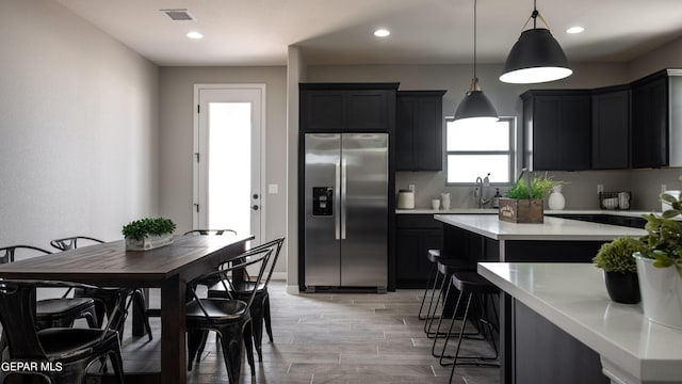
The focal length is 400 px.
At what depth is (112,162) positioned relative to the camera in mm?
4348

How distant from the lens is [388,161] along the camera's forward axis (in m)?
4.61

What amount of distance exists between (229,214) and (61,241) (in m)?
2.40

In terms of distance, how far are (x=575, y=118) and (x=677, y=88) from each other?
38.8 inches

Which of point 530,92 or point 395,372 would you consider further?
point 530,92

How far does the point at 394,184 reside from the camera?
4652 mm

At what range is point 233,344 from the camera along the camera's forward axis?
6.91ft

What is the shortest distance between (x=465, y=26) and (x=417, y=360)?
3224mm

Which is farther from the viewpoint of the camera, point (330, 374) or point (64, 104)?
point (64, 104)

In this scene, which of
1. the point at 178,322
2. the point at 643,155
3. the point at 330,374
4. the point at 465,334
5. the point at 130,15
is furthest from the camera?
the point at 643,155

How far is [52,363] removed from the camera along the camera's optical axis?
1.57 metres

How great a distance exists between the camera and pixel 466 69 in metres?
5.27

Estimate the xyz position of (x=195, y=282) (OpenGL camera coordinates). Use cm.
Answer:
(-83, -51, -227)

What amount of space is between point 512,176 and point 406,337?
310 cm

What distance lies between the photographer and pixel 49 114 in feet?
11.1

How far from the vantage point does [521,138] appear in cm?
522

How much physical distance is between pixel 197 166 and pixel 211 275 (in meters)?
3.48

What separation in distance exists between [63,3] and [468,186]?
4.78 m

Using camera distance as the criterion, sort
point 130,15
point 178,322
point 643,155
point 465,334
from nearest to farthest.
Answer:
point 178,322 → point 465,334 → point 130,15 → point 643,155

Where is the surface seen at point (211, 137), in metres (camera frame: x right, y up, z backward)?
(-1.74, 0.74, -5.34)

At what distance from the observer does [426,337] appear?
10.2ft

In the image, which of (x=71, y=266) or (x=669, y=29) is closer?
(x=71, y=266)

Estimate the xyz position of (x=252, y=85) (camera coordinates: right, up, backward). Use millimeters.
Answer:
(-1184, 1411, -5293)
